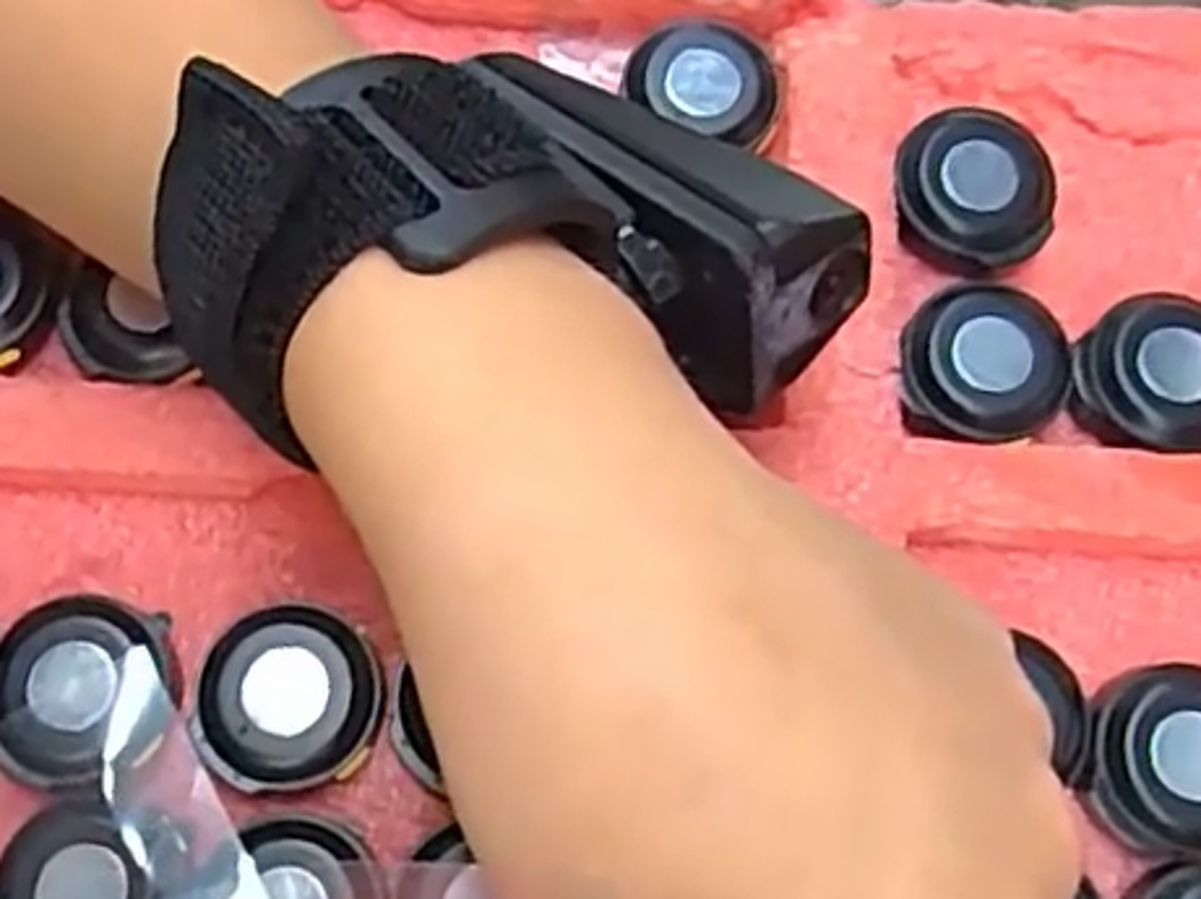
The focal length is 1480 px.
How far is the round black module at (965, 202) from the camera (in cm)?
27.0
